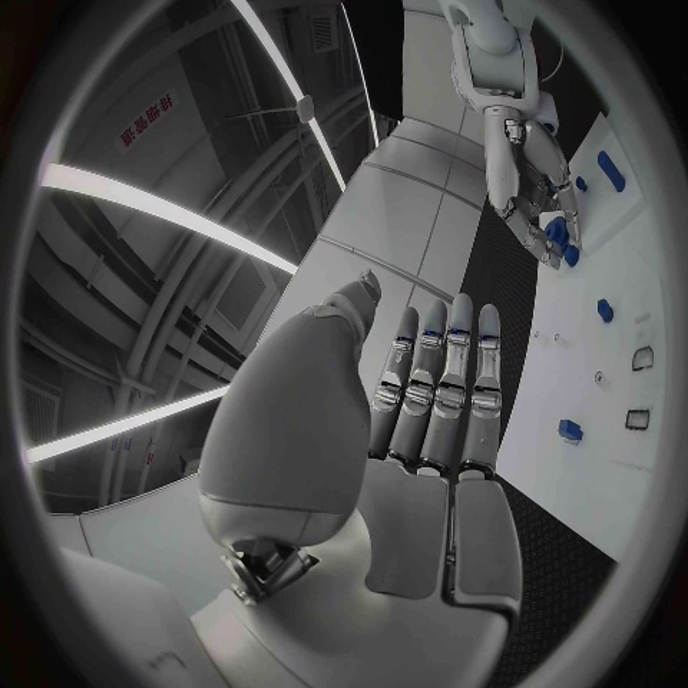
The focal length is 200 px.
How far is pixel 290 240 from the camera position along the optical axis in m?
3.045

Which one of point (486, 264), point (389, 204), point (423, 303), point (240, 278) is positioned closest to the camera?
point (486, 264)

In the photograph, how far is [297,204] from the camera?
9.497 ft

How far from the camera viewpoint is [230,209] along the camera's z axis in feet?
5.999

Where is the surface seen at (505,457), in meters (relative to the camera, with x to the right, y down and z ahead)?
(0.191, 0.108, 0.178)

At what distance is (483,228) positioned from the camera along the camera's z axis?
19.11 inches

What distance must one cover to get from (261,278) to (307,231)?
3.366 feet

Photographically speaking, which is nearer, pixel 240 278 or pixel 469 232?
pixel 469 232

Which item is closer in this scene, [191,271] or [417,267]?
[417,267]

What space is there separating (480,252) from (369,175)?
1674mm

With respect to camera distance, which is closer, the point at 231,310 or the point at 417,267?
the point at 417,267

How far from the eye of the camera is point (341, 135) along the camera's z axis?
8.206ft

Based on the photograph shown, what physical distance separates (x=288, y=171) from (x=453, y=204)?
244.2 centimetres

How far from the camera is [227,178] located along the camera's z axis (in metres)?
1.818

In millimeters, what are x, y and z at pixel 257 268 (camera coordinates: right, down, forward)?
(-1377, -953, 2714)

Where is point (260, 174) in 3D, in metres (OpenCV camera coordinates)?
(-1.159, -1.831, 2.063)

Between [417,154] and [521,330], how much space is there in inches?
93.34

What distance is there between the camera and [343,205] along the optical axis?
5.157 feet

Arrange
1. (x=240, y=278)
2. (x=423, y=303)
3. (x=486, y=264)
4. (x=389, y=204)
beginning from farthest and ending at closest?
(x=240, y=278), (x=389, y=204), (x=423, y=303), (x=486, y=264)

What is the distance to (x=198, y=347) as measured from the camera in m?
2.277

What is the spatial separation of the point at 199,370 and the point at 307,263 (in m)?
2.250

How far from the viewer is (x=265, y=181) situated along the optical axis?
2.030m

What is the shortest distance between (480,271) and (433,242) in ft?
3.601
